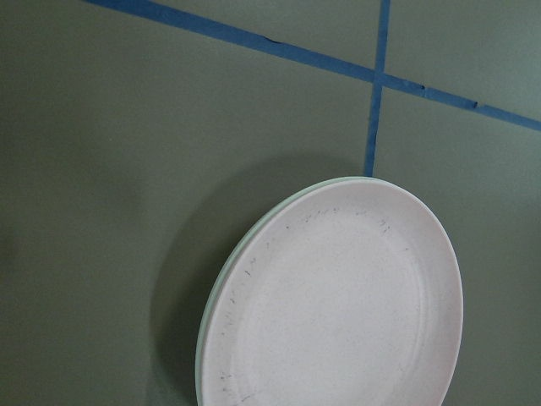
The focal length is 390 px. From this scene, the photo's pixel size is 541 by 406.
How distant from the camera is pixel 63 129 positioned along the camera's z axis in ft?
0.675

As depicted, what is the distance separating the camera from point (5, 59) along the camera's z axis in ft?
0.624

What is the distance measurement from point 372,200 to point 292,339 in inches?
4.48

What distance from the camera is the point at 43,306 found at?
8.22 inches

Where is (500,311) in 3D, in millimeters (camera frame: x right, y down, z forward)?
(253, 117, 431)

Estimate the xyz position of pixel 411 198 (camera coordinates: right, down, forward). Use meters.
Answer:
(0.105, -0.005, 0.293)

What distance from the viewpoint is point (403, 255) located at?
0.316 meters

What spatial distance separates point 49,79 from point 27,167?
4.6cm

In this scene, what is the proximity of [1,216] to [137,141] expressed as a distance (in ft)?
0.255

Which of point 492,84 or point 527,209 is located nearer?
point 492,84

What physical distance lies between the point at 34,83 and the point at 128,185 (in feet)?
0.224

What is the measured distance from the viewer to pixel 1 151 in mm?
193

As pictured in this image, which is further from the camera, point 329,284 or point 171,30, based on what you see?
point 329,284

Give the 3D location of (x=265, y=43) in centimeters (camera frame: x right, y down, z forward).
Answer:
(-0.4, -10.6, 25.8)

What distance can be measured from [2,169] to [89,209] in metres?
0.044

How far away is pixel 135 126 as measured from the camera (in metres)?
0.223

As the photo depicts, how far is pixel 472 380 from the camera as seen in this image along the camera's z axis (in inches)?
16.39

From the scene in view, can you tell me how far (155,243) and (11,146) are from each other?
0.089 m

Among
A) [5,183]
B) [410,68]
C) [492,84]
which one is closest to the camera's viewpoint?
[5,183]

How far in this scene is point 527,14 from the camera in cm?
40.4

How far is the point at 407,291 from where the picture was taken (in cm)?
32.5

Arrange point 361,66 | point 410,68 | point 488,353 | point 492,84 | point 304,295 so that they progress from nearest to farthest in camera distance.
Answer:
point 304,295
point 361,66
point 410,68
point 492,84
point 488,353

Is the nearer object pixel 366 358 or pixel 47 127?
pixel 47 127
